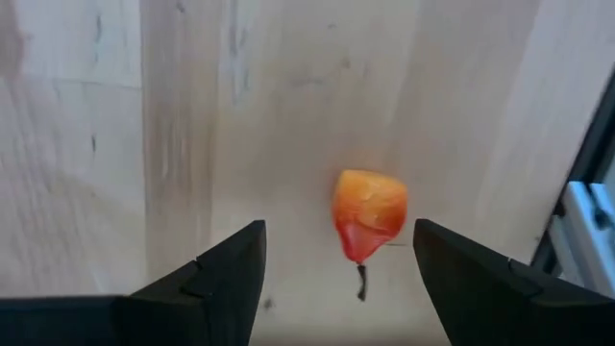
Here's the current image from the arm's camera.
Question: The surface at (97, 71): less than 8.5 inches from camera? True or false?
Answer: true

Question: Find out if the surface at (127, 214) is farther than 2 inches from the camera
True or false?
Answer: true

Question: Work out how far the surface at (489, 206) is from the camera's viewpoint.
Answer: ~6 inches

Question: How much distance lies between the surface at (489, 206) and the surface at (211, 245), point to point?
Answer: ~5 inches

